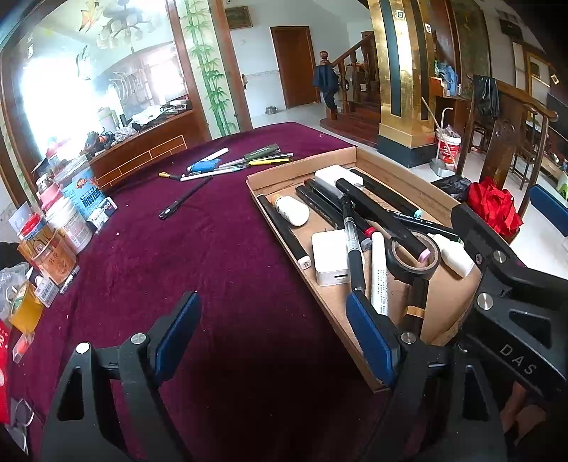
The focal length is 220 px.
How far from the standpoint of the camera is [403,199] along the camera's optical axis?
24.5 cm

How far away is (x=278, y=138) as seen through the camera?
53.5cm

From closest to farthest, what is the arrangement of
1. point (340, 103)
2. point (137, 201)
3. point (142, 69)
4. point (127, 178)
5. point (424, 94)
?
point (137, 201) < point (127, 178) < point (142, 69) < point (424, 94) < point (340, 103)

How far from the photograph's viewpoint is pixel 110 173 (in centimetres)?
93.5

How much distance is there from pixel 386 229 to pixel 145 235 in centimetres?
34.8

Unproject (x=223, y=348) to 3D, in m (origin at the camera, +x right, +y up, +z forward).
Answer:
(-0.043, -0.101, 0.169)

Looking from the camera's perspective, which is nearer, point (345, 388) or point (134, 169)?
point (345, 388)

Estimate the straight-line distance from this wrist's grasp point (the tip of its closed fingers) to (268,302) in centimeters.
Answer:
7.4

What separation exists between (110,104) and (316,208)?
1391mm

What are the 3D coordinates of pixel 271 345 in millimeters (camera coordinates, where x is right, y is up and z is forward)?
(-1, -93, 166)

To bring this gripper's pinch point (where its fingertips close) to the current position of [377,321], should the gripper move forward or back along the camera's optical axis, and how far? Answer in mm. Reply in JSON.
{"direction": "back", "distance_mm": 50}

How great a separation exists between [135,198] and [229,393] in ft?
1.56

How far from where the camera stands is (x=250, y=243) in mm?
264

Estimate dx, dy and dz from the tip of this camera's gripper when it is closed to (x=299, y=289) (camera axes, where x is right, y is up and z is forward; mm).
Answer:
(26, -19, 72)

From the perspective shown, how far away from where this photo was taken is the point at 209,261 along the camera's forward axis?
0.830 ft

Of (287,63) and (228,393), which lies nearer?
(228,393)

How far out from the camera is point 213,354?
6.51 inches

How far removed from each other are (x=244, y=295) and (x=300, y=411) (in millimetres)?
123

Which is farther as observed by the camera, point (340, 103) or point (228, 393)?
point (340, 103)

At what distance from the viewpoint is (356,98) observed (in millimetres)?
2798

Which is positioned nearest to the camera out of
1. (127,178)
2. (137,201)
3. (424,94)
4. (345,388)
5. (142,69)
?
(345,388)

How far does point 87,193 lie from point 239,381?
1.631 ft

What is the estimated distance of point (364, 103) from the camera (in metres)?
2.61

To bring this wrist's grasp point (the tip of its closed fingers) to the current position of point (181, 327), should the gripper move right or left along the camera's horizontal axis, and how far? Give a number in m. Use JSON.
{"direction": "left", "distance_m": 0.040}

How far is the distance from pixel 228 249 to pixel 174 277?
0.250ft

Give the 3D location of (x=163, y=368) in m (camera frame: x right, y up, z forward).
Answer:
(-0.040, -0.050, 0.062)

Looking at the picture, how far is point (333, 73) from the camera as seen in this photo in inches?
92.48
